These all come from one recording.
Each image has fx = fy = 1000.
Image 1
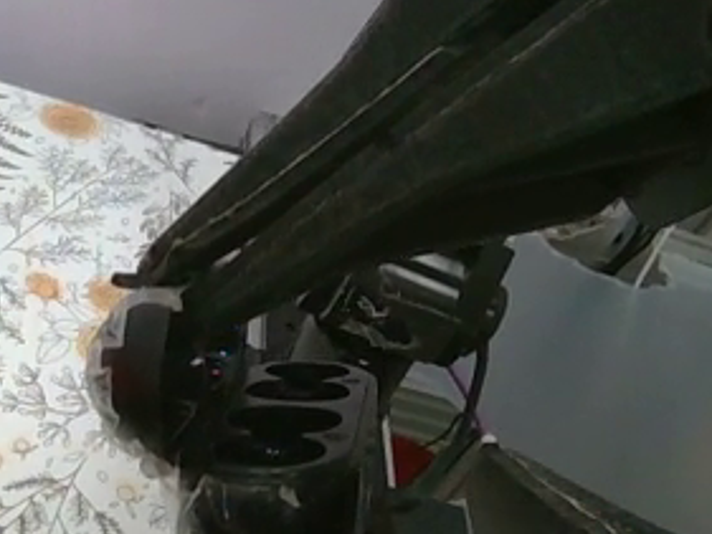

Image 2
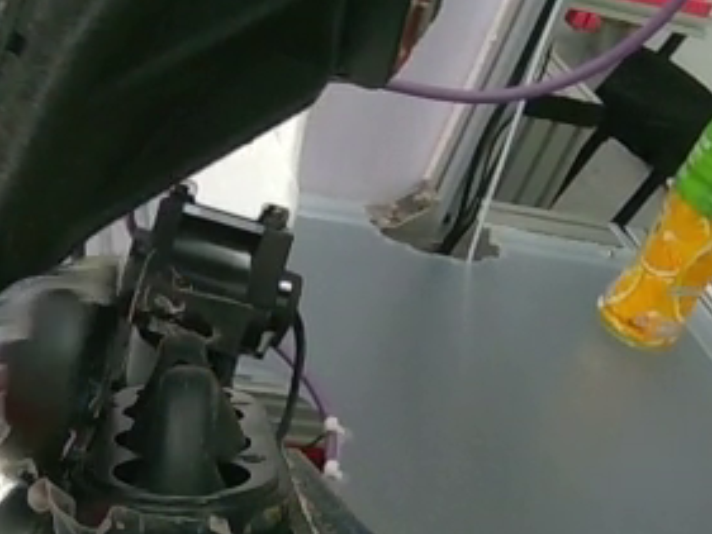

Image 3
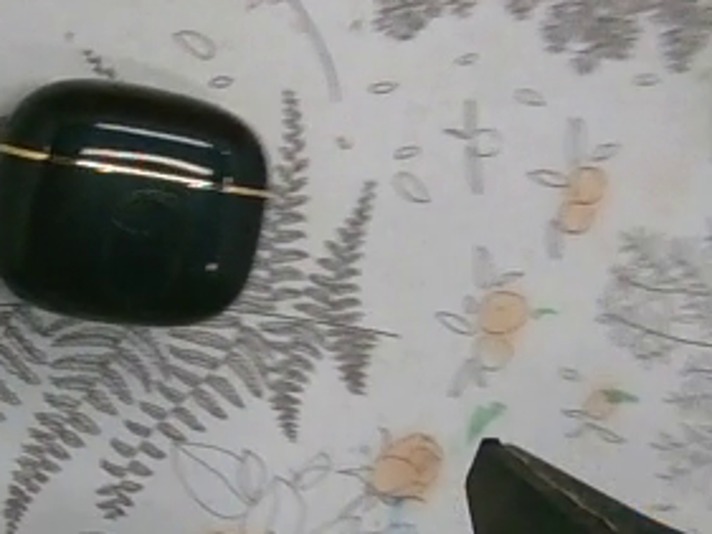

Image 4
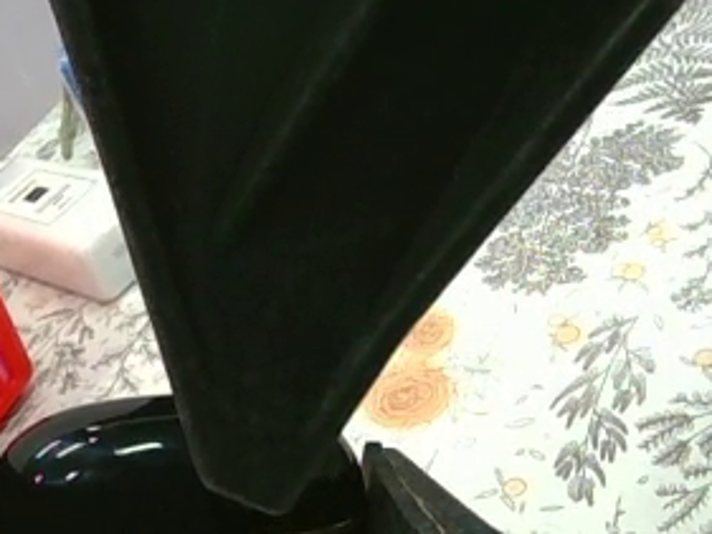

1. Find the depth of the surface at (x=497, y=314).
Approx. 49.9 cm
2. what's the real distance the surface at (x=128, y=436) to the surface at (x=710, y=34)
Approx. 58.1 cm
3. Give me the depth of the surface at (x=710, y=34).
Approx. 63.6 cm
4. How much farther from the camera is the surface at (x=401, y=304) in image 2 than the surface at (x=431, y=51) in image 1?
63.6 cm
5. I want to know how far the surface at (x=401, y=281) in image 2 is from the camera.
Approx. 78.9 cm
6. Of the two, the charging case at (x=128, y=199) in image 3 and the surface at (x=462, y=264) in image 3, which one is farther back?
The surface at (x=462, y=264) in image 3
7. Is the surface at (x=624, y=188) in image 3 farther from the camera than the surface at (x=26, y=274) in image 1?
Nope
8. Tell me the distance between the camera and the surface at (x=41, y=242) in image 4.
Approx. 61.0 cm
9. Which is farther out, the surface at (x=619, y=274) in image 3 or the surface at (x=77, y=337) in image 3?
The surface at (x=619, y=274) in image 3
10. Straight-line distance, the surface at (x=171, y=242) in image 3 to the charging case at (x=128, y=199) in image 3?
Approx. 1.1 cm
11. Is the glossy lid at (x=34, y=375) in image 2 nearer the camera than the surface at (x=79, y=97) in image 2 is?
Yep
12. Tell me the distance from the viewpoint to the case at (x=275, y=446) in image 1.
Approx. 12.9 cm
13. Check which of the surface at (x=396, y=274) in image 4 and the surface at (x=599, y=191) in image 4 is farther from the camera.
The surface at (x=599, y=191) in image 4
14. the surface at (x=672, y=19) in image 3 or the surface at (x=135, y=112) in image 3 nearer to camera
The surface at (x=135, y=112) in image 3
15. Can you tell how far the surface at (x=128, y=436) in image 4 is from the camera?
Approx. 12.9 cm
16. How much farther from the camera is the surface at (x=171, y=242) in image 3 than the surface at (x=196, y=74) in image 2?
3.2 cm
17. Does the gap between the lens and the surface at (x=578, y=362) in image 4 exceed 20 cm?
Yep
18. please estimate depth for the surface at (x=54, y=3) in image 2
Approx. 12.2 cm
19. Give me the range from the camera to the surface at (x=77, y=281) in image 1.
Approx. 55.6 cm
